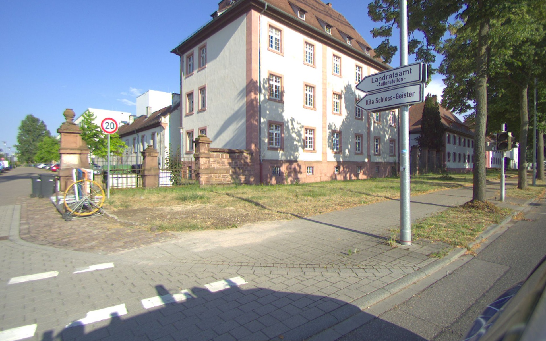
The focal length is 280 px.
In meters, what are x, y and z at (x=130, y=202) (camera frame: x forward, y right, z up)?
(10.14, -4.98, -1.21)

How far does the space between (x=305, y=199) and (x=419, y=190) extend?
25.3 feet

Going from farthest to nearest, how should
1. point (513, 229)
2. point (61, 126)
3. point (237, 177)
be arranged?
point (237, 177) > point (61, 126) > point (513, 229)

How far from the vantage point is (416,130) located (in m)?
48.8

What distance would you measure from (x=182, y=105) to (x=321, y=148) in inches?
518

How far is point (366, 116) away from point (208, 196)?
21500mm

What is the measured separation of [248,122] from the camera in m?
18.5

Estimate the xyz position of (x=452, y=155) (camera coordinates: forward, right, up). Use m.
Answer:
(47.44, 30.71, 1.92)

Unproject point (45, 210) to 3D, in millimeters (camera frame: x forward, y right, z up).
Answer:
(9495, -7540, -1394)

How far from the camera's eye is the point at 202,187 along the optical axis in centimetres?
1418

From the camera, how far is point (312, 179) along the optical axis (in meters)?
22.5

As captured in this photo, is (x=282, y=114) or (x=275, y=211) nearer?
(x=275, y=211)

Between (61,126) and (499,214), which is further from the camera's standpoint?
(61,126)

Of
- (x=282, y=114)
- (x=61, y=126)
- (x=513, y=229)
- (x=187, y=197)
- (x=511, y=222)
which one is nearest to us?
(x=513, y=229)

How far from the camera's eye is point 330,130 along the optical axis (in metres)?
24.1

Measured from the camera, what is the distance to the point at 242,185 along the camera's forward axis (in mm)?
17291

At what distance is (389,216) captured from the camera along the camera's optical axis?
27.1ft

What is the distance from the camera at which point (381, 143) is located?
30723 millimetres

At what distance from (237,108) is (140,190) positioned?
29.2 ft

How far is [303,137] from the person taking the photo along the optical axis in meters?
21.7

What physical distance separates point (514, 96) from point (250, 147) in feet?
63.0

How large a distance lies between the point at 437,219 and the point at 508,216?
2.97 metres

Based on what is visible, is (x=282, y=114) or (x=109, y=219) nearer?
(x=109, y=219)
